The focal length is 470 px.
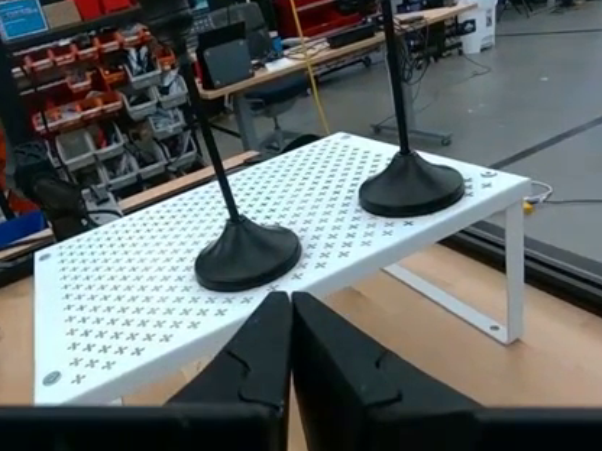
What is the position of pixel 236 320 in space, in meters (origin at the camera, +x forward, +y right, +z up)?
(0.246, -0.035, -0.050)

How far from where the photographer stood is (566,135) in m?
2.864

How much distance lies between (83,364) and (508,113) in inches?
140.52

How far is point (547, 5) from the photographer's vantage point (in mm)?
6041

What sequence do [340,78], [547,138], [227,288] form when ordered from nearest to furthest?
1. [227,288]
2. [547,138]
3. [340,78]

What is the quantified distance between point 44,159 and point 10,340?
264 mm

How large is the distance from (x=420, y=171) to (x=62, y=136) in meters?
2.208

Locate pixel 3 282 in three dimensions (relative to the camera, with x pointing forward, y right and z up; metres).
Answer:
(0.645, -0.443, -0.085)

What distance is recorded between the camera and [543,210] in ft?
7.208

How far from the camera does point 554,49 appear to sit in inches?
180.93

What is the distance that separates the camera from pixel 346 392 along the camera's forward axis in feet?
0.214

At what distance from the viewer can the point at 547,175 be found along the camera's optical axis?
8.131 feet

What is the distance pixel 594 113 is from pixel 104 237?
3.345 metres

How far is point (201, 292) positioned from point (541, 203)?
227.7 centimetres

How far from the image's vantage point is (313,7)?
381.6cm

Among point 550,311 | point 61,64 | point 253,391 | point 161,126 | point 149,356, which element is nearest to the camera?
point 253,391

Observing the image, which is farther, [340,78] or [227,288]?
[340,78]

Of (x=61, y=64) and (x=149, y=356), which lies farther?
(x=61, y=64)

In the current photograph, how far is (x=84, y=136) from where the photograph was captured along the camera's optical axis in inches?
83.81

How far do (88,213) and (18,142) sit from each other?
0.157m

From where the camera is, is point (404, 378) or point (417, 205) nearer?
point (404, 378)

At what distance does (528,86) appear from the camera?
3.816m

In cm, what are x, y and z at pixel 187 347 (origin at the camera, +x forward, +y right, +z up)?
(23.5, -5.9, -6.3)
